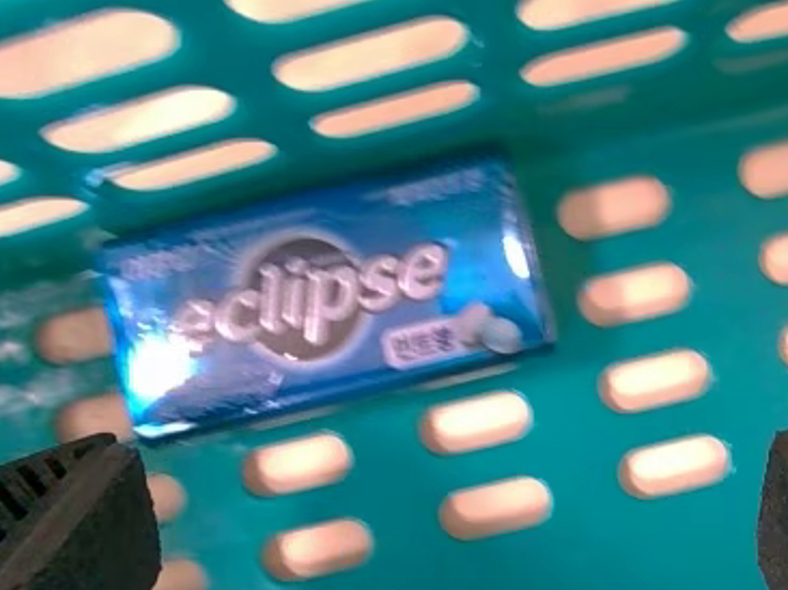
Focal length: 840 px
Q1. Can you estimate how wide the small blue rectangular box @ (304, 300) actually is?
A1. About 0.036 meters, judging by the image.

